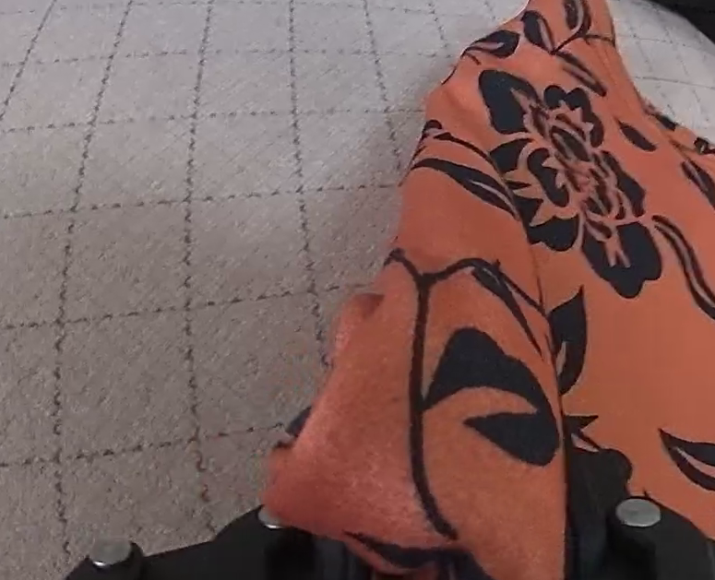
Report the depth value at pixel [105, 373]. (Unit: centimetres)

12.8 cm

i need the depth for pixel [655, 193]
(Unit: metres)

0.172 m

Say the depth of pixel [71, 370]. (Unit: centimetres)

12.6 cm

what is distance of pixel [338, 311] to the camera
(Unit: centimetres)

15.4 cm

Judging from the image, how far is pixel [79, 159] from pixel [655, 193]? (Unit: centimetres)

18.7 cm

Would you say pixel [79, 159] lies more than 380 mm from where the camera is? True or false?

false

